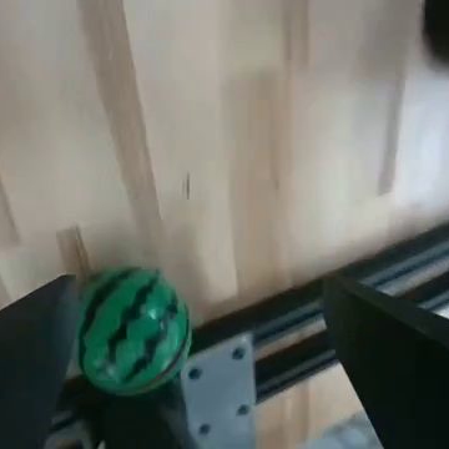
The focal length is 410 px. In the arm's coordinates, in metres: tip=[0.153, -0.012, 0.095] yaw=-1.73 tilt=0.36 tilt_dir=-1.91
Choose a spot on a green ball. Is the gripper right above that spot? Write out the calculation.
Green ball: at (135, 337)
Where the gripper would land: (117, 174)
Gap right in the image ≈ -0.008 m, after correcting for the viewing angle (in raw pixels, the point is right of the landing spot)
Gap up in the image ≈ -0.058 m
Image right, in the arm's axes = (cos(yaw), sin(yaw)) = (cos(-1.73), sin(-1.73)) = (-0.159, -0.987)
Image up, in the arm's axes = (-sin(yaw), cos(yaw)) = (0.987, -0.159)
Move = gap right × image right + gap up × image up = -0.008 × (-0.159, -0.987) + (-0.058) × (0.987, -0.159) = (-0.056, 0.017) m
Target = tip + move = (0.153, -0.012) + (-0.056, 0.017) = (0.097, 0.005) m
Length of the move = √((-0.056)² + 0.017²) = 0.059 m
Lined up (within 0.02 m)? 0.059 ≥ 0.02, so no
